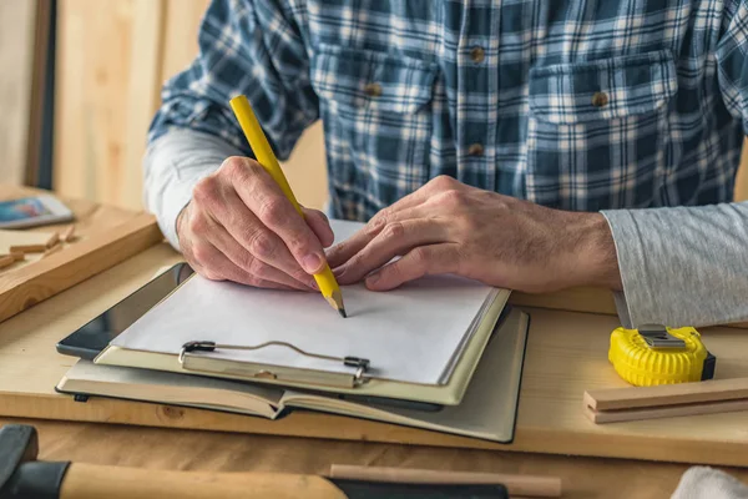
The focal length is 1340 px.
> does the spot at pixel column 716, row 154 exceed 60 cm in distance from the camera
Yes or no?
Yes
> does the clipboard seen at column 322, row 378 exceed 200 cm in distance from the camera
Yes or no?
No
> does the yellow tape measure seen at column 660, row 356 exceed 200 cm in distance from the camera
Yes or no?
No
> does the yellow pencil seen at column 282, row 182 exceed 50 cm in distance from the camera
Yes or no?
Yes
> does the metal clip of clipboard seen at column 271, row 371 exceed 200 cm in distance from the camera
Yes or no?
No
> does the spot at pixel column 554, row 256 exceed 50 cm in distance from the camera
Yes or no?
Yes
